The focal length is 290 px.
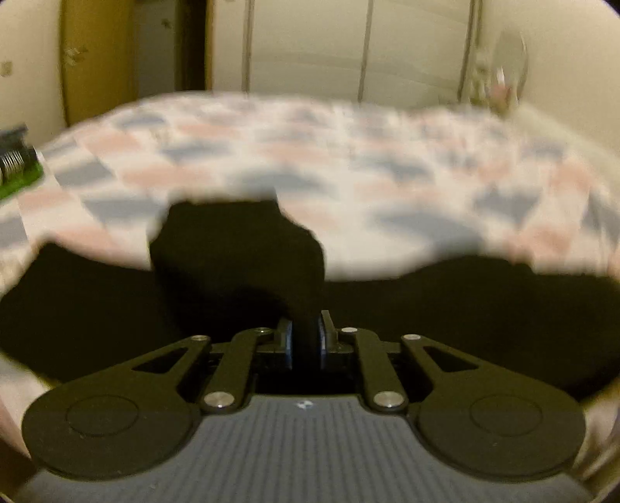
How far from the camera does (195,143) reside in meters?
0.63

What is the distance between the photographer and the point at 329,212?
0.42 meters

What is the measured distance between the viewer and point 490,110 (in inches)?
58.74

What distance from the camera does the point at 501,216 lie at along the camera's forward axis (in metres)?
0.47

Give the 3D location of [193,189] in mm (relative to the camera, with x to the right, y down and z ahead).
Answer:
(-192, -100, 460)

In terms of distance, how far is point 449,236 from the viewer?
378 millimetres

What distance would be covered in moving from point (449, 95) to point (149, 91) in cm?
341.8

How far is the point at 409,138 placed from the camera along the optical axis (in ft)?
2.71

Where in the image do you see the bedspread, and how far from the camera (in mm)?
(388, 217), 408 mm

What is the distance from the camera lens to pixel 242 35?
1710mm

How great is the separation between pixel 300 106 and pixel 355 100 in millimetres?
1207

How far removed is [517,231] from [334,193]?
1.165 ft

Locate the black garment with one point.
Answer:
(236,252)

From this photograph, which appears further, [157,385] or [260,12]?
[260,12]

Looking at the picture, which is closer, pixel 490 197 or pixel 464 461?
pixel 464 461

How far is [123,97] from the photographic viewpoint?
1.87 m

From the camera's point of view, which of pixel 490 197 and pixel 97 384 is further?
pixel 490 197

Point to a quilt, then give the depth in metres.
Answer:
(388, 186), 0.528 metres

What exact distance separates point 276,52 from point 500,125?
1703 mm

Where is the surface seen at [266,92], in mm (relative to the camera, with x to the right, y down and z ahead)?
(-314, -1211, 2005)
